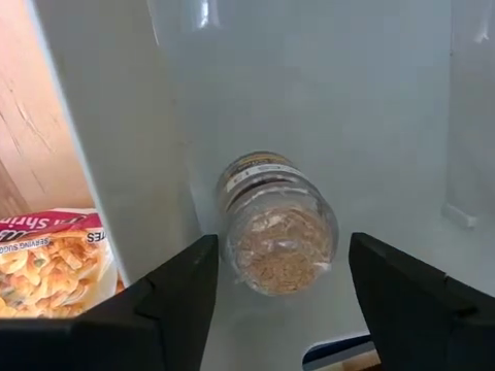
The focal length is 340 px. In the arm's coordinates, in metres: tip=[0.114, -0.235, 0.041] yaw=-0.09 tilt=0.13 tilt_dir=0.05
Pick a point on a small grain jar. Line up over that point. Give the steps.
Small grain jar: at (277, 221)
Where the gripper would land: (285, 246)
Offset right in the image ≈ -0.005 m
Offset up in the image ≈ 0.016 m
Image right, in the arm's axes = (cos(yaw), sin(yaw)) = (cos(-0.09), sin(-0.09)) = (0.996, -0.090)
Image up, in the arm's axes = (-sin(yaw), cos(yaw)) = (0.090, 0.996)
Move = offset right * image right + offset up * image up = -0.005 * (0.996, -0.090) + 0.016 * (0.090, 0.996) = (-0.004, 0.016) m
Target = tip + move = (0.114, -0.235) + (-0.004, 0.016) = (0.110, -0.219) m
Length of the move = sqrt((-0.004)^2 + 0.016^2) = 0.016 m
Lined up before moving (within 0.02 m)? 0.016 < 0.02, so yes
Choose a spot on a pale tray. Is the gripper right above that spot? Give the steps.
Pale tray: at (386, 124)
Where the gripper would land: (285, 246)
Offset right in the image ≈ 0.056 m
Offset up in the image ≈ 0.032 m
Image right, in the arm's axes = (cos(yaw), sin(yaw)) = (cos(-0.09), sin(-0.09)) = (0.996, -0.090)
Image up, in the arm's axes = (-sin(yaw), cos(yaw)) = (0.090, 0.996)
Move = offset right * image right + offset up * image up = 0.056 * (0.996, -0.090) + 0.032 * (0.090, 0.996) = (0.059, 0.027) m
Target = tip + move = (0.114, -0.235) + (0.059, 0.027) = (0.173, -0.208) m
Length of the move = sqrt(0.059^2 + 0.027^2) = 0.065 m
Lined up (within 0.02 m)? 0.065 >= 0.02, so no
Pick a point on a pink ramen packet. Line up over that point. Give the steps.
Pink ramen packet: at (15, 269)
Where the gripper would land: (285, 246)
Offset right in the image ≈ -0.089 m
Offset up in the image ≈ -0.007 m
Image right, in the arm's axes = (cos(yaw), sin(yaw)) = (cos(-0.09), sin(-0.09)) = (0.996, -0.090)
Image up, in the arm's axes = (-sin(yaw), cos(yaw)) = (0.090, 0.996)
Move = offset right * image right + offset up * image up = -0.089 * (0.996, -0.090) + (-0.007) * (0.090, 0.996) = (-0.089, 0.001) m
Target = tip + move = (0.114, -0.235) + (-0.089, 0.001) = (0.025, -0.234) m
Length of the move = sqrt((-0.089)^2 + 0.001^2) = 0.089 m
Lined up before moving (within 0.02 m)? 0.089 >= 0.02, so no
